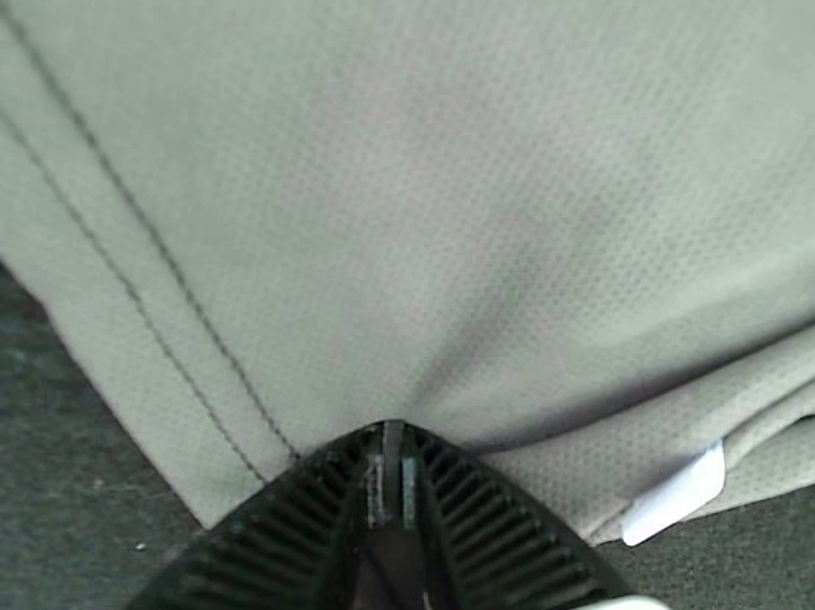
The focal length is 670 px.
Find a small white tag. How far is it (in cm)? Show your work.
Pixel: (675, 497)
Edges: (620, 537), (726, 461)
Apparent size = sqrt((726 - 620)^2 + (537 - 461)^2) = 130 px
Actual size ≈ 3.1 cm
Depth = focal length * actual size / apparent size = 670 * 3.1 / 130 = 16.0 cm
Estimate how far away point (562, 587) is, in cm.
10.2
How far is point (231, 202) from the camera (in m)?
0.131
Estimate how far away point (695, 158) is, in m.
0.131
